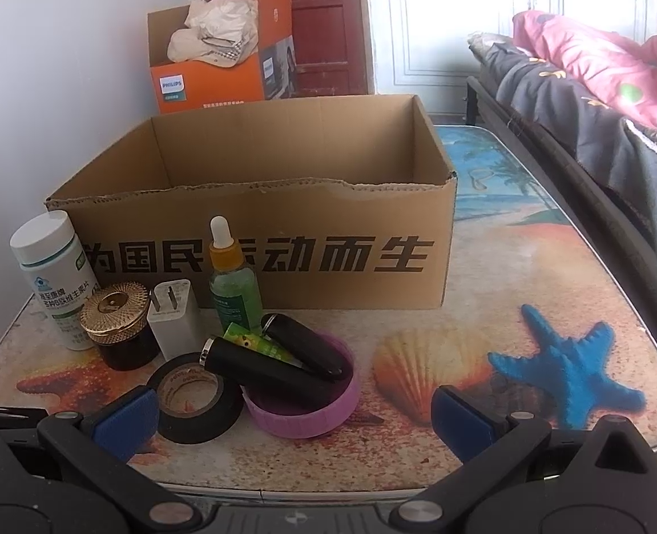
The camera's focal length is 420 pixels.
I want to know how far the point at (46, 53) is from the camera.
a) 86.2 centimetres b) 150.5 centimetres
a) 86.2 centimetres

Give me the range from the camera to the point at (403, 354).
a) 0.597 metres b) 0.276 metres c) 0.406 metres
b) 0.276 metres

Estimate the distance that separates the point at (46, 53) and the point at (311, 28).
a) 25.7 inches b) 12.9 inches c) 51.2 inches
c) 51.2 inches

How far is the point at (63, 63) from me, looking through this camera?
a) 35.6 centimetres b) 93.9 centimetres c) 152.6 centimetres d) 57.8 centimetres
b) 93.9 centimetres

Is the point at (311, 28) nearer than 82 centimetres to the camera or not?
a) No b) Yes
a) No

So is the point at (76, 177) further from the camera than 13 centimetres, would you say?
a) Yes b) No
a) Yes

